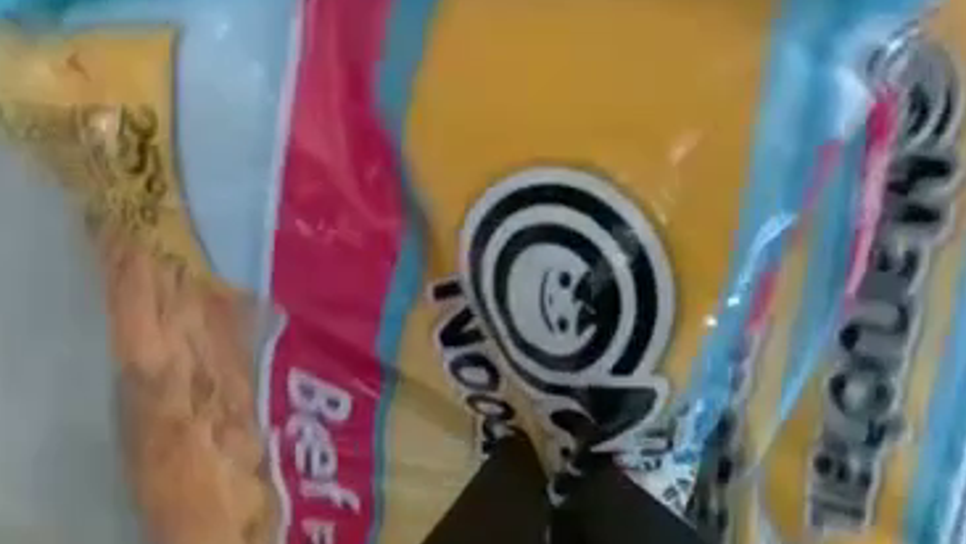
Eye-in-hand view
After a top-bottom mirror of this image, would the blue-edged Maruchan packet @ (x=856, y=497) sit in the right or left half?
(1) right (2) left

1

If a cloth is pulled across the picture starting from the right edge, which gets covered first: the round face logo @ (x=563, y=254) or the blue-edged Maruchan packet @ (x=856, y=497)?
(1) the blue-edged Maruchan packet (2) the round face logo

1

